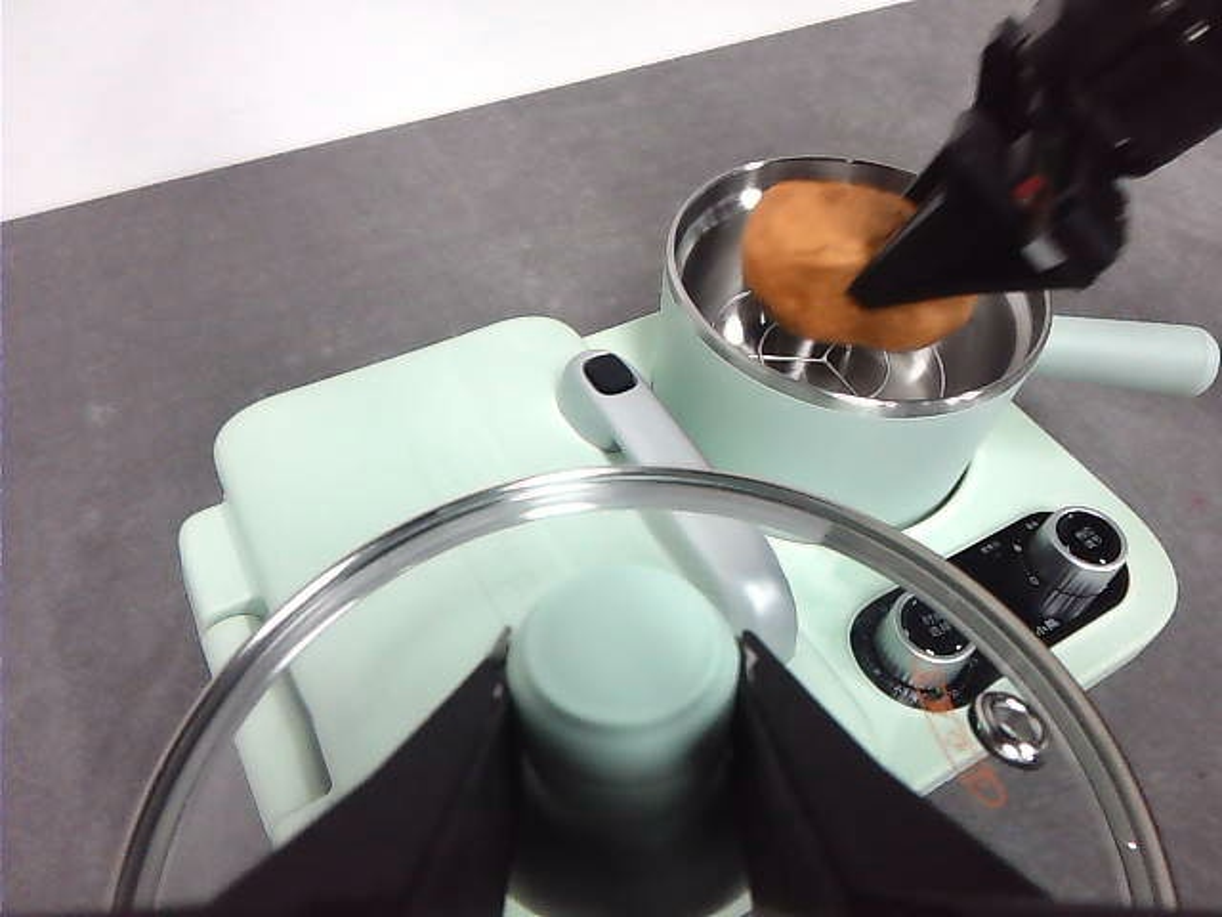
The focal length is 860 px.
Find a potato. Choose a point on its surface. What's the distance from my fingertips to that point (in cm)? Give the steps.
Where the fingertips would meet: at (632, 667), depth ≈ 12.3 cm
Potato: at (823, 258), depth ≈ 34.5 cm
Ahead = object depth - fingertip depth = 34.5 - 12.3 = 22.2 cm
Right of the fingertips ≈ 7.8 cm
Down from the fingertips ≈ -10.9 cm
Total distance = √(ahead² + right² + down²) = √(22.2² + 7.8² + (-10.9)²) = 25.9 cm
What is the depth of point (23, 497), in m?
0.431
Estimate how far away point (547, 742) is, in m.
0.102
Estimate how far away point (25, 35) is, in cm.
49.7
